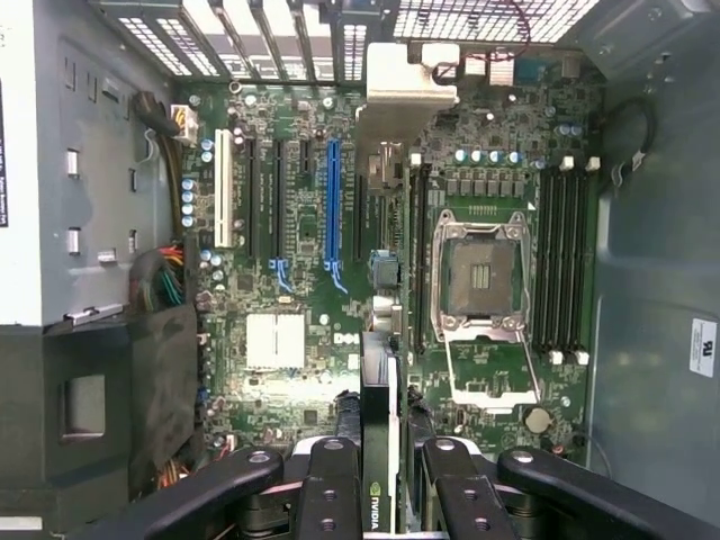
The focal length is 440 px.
- breadth of the CPU socket: 2.9 inches
- distance from camera to the motherboard @ [304, 246]: 13.4 inches
- point-to-point distance the CPU socket @ [480, 259]–the motherboard @ [304, 246]: 5.4 inches
